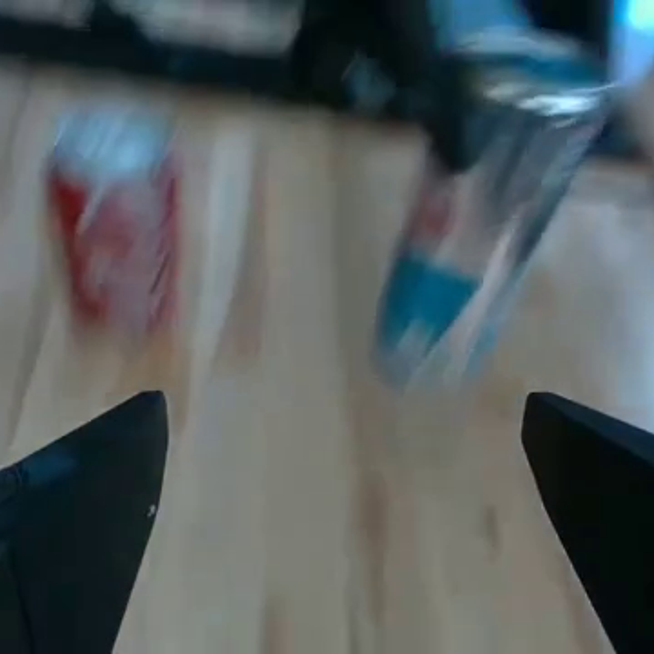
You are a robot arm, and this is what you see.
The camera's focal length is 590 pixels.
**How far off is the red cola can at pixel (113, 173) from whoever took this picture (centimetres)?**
26.1 cm.

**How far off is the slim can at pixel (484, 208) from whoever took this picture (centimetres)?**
21.2 cm.

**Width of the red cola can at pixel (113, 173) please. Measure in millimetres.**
59 mm.

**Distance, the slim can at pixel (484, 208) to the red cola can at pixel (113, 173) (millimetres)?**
159 mm.

